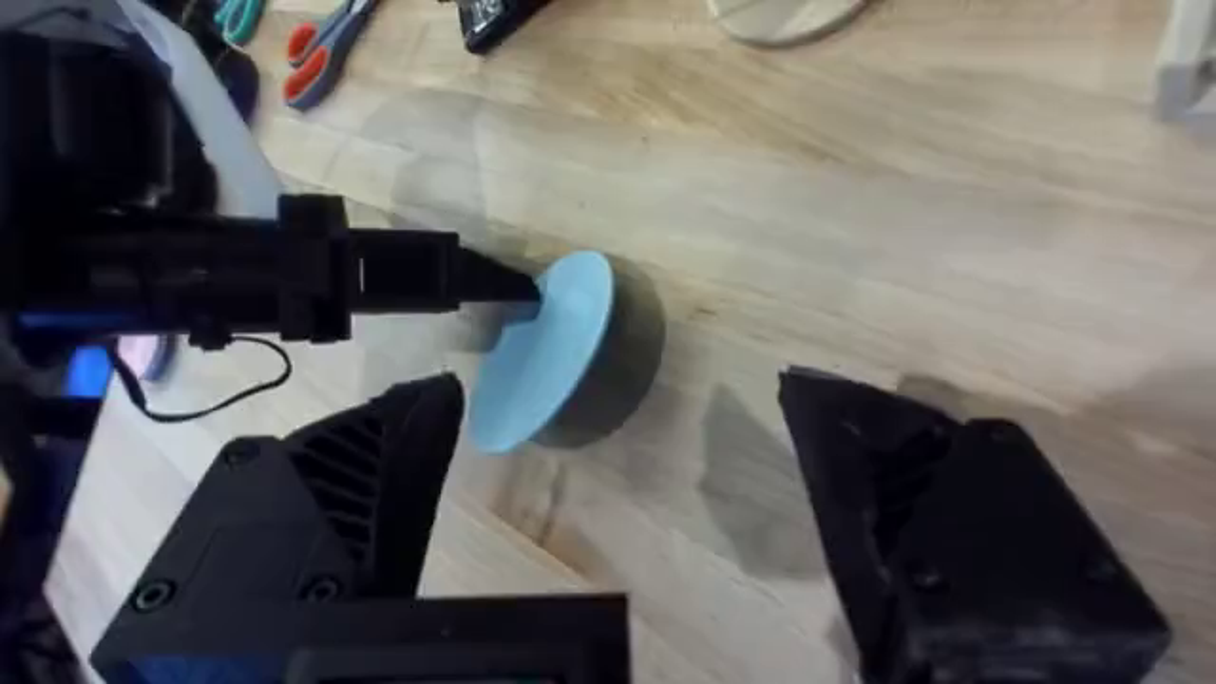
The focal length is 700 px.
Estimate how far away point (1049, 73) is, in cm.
26.4
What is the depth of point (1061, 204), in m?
0.254
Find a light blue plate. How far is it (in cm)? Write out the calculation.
Pixel: (542, 354)
Endpoints: (483, 449), (602, 257)
Span in pixels = sqrt((602 - 483)^2 + (449 - 257)^2) = 226 px
Actual span ≈ 11.0 cm
Depth = focal length * actual span / span in pixels = 700 * 11.0 / 226 = 34.1 cm
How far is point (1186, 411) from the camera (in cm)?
22.3
